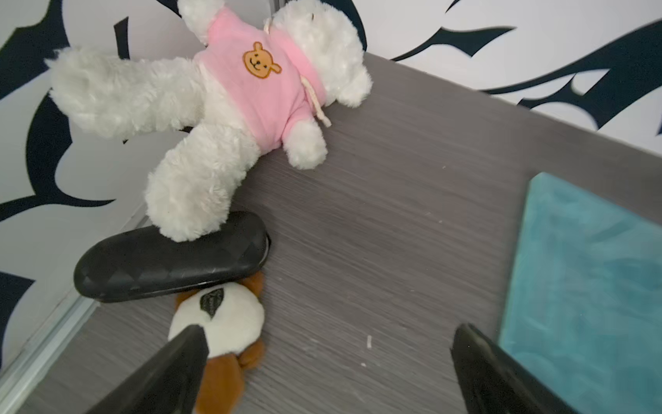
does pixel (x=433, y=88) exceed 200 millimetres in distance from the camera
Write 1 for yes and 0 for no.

1

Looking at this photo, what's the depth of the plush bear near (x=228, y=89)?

24.7 centimetres.

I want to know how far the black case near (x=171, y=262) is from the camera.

21.6 centimetres.

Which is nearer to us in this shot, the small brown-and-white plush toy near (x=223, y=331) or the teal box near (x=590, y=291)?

The small brown-and-white plush toy.

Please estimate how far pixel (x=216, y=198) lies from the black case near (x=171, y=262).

6.2 centimetres.

